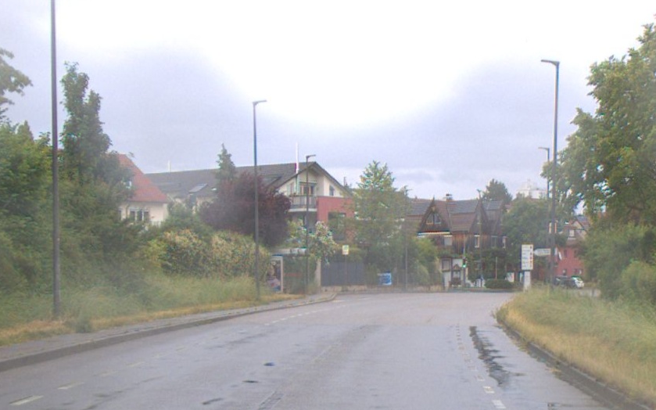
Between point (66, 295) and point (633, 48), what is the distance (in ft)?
94.2

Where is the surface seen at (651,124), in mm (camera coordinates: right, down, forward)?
(13101, -3123, 50724)

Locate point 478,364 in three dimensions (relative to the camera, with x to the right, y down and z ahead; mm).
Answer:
(2636, 2648, 21815)

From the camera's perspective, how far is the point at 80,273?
36.3m

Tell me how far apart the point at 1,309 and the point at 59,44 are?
6466 mm

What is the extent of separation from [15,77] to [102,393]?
13619 millimetres

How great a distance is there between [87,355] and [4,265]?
7.00 metres

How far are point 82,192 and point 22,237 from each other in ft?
24.8

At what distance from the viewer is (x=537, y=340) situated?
89.0ft

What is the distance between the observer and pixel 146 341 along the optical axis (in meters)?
26.3

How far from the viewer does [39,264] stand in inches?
1218

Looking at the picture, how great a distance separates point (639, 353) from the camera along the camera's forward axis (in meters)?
18.6

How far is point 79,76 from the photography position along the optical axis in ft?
145

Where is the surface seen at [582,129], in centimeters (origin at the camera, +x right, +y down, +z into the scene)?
(1055, -298, 5189)

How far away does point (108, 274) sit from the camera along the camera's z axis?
38718 millimetres

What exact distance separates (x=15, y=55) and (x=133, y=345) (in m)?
6.72

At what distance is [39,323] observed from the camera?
91.7 feet

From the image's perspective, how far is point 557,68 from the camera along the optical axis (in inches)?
1650
